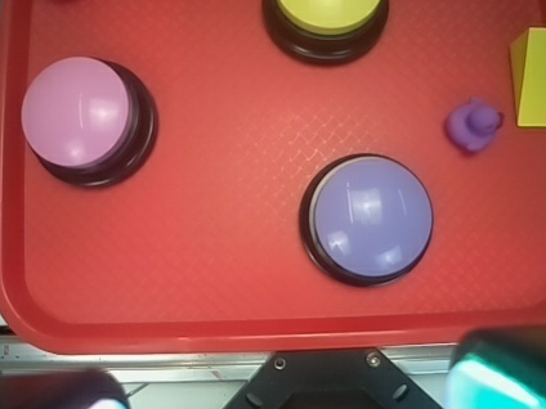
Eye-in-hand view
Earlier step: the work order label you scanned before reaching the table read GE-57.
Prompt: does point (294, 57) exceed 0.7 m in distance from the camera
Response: No.

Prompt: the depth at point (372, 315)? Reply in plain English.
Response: The depth of point (372, 315) is 0.279 m.

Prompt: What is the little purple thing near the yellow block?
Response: It looks like a small toy duck.

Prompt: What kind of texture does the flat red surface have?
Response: A fine woven-looking pattern

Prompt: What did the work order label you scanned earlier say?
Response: The work order label said GE-57.

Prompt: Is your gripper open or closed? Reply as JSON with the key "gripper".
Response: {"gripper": "open"}

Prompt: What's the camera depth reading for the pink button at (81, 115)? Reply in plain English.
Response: The pink button at (81, 115) lies at roughly 0.267 m from the camera.

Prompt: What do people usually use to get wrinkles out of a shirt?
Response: A clothes iron

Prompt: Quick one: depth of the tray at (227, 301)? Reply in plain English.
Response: From where the picture was taken, the tray at (227, 301) is about 0.283 m away.

